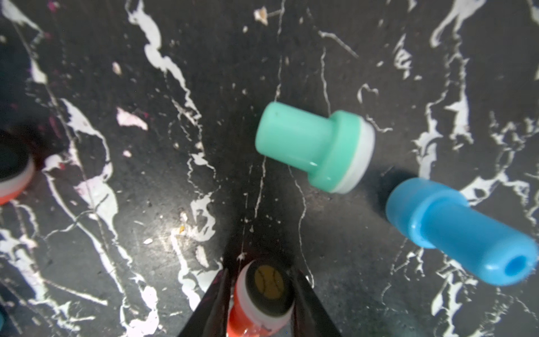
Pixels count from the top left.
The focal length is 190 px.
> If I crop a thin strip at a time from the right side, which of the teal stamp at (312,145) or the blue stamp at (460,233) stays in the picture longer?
the teal stamp
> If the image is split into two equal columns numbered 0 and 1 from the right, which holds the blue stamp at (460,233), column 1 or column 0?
column 0
